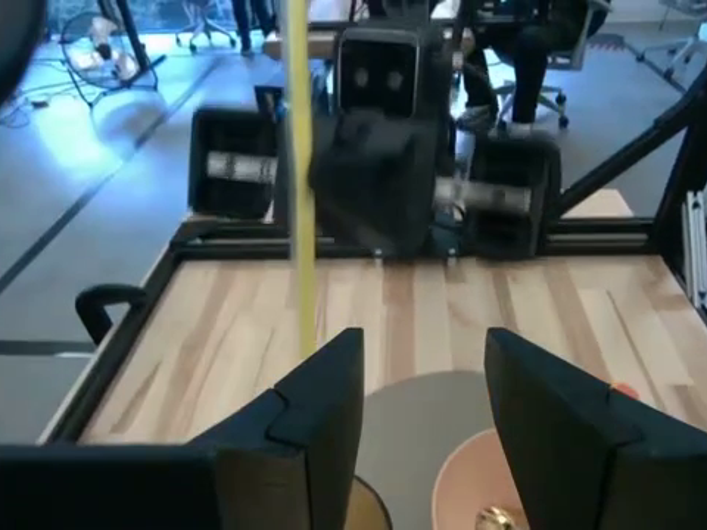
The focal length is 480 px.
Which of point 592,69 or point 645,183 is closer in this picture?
point 645,183

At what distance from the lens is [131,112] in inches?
141.65

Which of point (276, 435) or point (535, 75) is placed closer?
point (276, 435)

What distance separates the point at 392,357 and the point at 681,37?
486.7cm

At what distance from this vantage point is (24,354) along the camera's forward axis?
1820 millimetres

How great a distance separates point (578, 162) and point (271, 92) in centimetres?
167.7

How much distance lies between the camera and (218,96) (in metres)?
3.678

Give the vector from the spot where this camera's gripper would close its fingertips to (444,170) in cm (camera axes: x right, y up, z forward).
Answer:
(2.8, 6.7, 12.6)

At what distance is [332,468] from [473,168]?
7.50 inches

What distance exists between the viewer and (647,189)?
2.149 m

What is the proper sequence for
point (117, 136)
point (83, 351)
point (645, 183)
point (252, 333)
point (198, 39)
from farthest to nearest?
point (198, 39), point (117, 136), point (645, 183), point (83, 351), point (252, 333)

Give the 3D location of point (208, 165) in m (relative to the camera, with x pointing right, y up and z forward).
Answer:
(-0.080, 0.055, 0.270)

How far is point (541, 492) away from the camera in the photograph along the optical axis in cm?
7.7

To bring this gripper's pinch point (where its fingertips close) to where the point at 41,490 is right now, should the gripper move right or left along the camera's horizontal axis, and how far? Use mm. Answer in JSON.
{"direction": "left", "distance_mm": 41}

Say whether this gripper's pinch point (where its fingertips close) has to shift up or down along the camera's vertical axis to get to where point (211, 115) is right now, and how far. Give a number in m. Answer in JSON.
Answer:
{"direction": "up", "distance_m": 0.102}

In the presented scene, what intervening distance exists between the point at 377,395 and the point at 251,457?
501mm

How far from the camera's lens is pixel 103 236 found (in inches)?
93.92

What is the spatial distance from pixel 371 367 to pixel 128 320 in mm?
329

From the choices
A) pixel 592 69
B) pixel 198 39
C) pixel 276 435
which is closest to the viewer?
pixel 276 435

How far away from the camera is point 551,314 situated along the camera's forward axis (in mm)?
591

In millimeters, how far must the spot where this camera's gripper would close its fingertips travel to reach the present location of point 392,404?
427

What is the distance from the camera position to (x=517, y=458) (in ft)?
0.283

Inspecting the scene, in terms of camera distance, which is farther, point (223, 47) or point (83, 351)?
point (223, 47)

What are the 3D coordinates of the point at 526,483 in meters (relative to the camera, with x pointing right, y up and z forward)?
(0.031, -0.039, 0.082)

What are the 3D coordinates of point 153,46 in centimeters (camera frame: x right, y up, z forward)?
(-179.9, 198.1, 443.9)

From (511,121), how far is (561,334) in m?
2.528

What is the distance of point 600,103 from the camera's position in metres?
3.144
